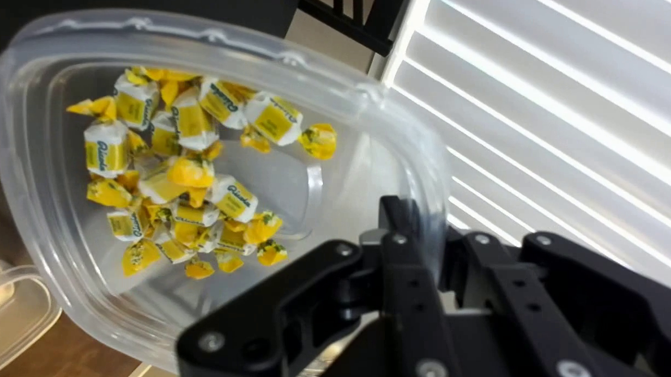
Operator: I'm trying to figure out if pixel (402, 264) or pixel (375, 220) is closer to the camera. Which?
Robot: pixel (402, 264)
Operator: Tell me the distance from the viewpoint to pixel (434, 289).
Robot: 9.6cm
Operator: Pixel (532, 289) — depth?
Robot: 9.6cm
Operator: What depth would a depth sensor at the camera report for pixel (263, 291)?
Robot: 10.2cm
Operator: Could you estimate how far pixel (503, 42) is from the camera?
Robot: 66.9cm
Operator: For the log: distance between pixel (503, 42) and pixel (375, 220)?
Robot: 59.8cm
